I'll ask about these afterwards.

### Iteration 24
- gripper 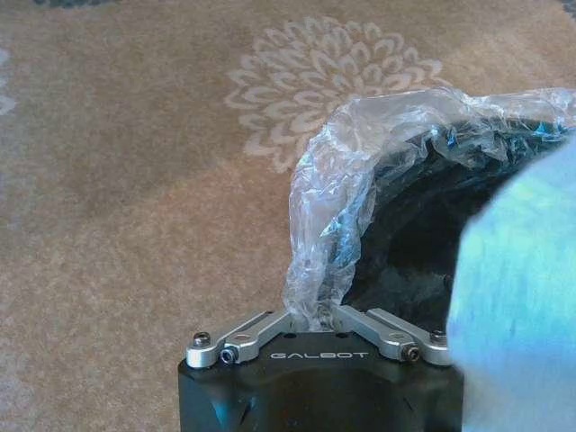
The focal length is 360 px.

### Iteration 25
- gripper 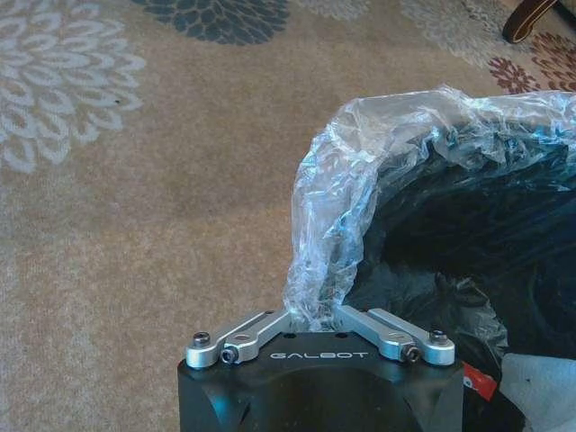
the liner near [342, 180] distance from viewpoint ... 15.3 cm
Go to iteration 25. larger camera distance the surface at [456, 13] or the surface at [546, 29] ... The surface at [546, 29]

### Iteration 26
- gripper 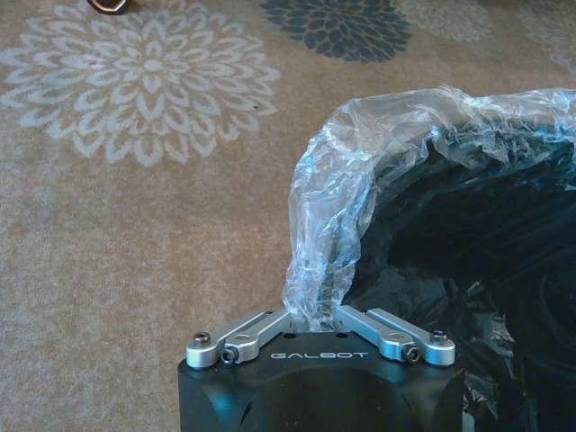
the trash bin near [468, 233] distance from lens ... 24.4 cm
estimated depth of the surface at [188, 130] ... 56.9 cm

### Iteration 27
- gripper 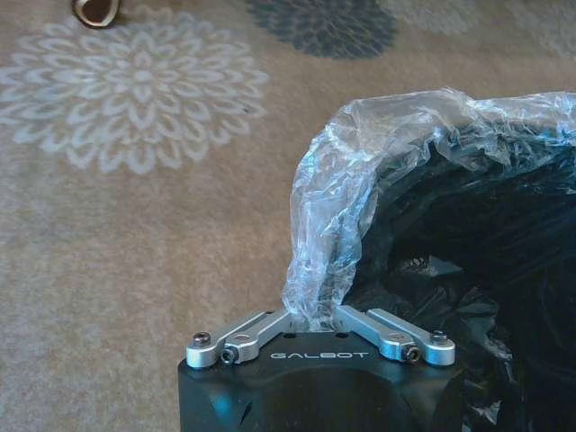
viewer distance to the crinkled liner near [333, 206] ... 15.5 cm
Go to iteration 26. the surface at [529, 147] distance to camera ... 19.1 cm
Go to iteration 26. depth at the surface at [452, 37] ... 90.8 cm
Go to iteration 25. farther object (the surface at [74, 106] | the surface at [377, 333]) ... The surface at [74, 106]
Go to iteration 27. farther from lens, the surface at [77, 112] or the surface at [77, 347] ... The surface at [77, 112]
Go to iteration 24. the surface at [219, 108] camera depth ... 56.8 cm
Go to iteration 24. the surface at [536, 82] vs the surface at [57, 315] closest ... The surface at [57, 315]
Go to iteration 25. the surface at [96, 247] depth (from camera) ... 45.4 cm
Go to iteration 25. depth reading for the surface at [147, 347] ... 41.9 cm
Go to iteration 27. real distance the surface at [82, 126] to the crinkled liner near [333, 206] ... 54.5 cm
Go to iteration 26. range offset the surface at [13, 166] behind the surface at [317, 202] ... 31.1 cm
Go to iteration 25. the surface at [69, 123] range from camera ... 52.4 cm
